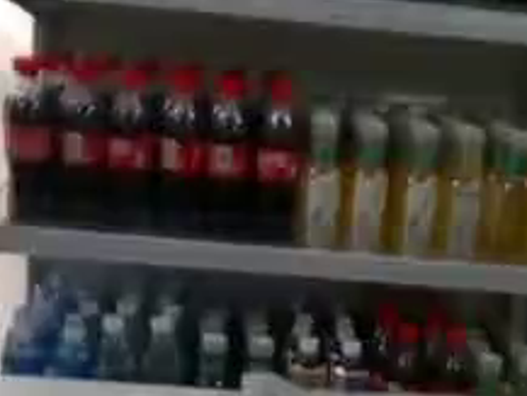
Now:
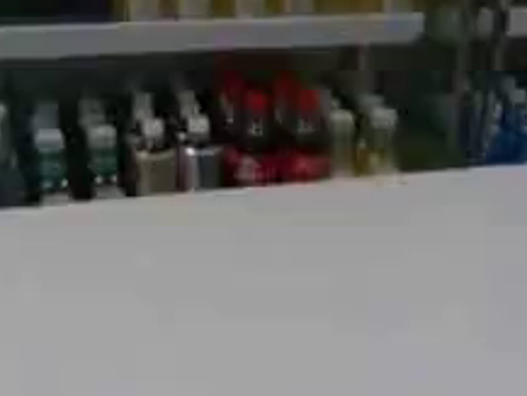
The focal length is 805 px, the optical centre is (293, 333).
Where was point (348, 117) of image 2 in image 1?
[497, 360]
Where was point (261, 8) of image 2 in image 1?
[425, 251]
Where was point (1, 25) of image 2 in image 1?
[193, 239]
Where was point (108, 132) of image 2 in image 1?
[268, 343]
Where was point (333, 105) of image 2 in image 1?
[484, 347]
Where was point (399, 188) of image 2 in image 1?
out of view
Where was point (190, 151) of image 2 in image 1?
[340, 371]
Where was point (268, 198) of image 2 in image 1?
out of view
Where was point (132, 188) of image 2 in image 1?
out of view
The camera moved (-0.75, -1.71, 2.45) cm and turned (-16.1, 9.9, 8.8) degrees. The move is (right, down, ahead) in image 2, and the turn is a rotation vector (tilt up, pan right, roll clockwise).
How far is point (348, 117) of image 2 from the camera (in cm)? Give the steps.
Match in image 1: (497, 360)
Lens distortion: small
With the camera's turn undone = (497, 360) rotated by (16.1, -9.9, -8.8) degrees = (342, 111)
Parallax in x = 342 - 348 = -6 px, too small to triangulate
Depth ≈ 122.8 cm
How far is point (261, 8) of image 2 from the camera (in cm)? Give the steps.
Match in image 1: (425, 251)
Lens distortion: small
With the camera's turn undone = (425, 251) rotated by (16.1, -9.9, -8.8) degrees = (256, 2)
Parallax in y = 2 - 8 = -6 px, too small to triangulate
Depth ≈ 112.3 cm
